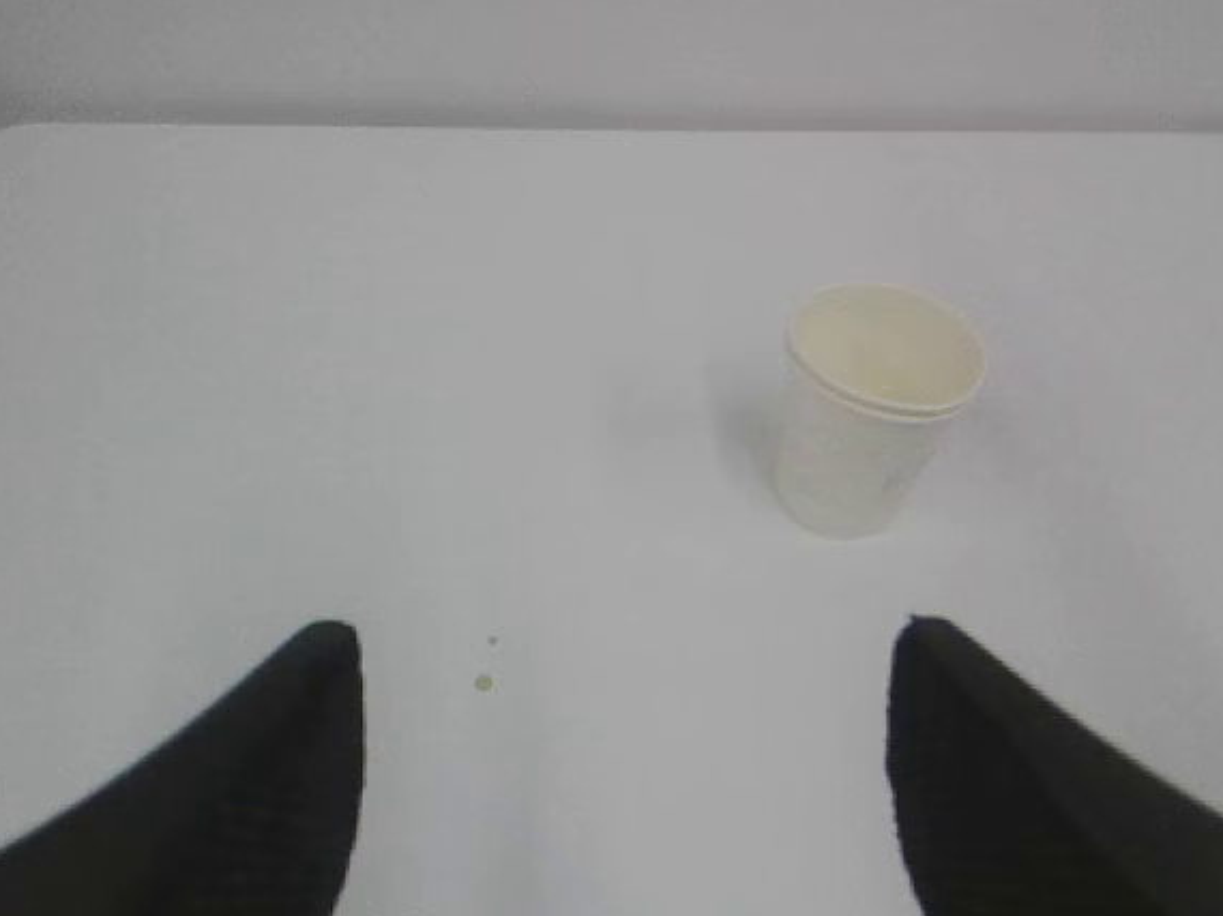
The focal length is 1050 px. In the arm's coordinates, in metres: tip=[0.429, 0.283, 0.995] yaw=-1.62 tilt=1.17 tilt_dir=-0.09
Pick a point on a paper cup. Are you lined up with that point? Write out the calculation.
Paper cup: at (887, 363)
Where the gripper would land if it went straight down: below the image
Error right in the image ~ 0.128 m
Error up in the image ~ 0.265 m
Image right, in the arm's axes = (cos(yaw), sin(yaw)) = (cos(-1.62), sin(-1.62)) = (-0.049, -0.999)
Image up, in the arm's axes = (-sin(yaw), cos(yaw)) = (0.999, -0.049)
Move = error right * image right + error up * image up = 0.128 * (-0.049, -0.999) + 0.265 * (0.999, -0.049) = (0.258, -0.141) m
Goal = tip + move = (0.429, 0.283) + (0.258, -0.141) = (0.687, 0.142) m
Distance to move = sqrt(0.258**2 + (-0.141)**2) = 0.294 m
Lined up (within 0.02 m)? 0.294 >= 0.02, so no
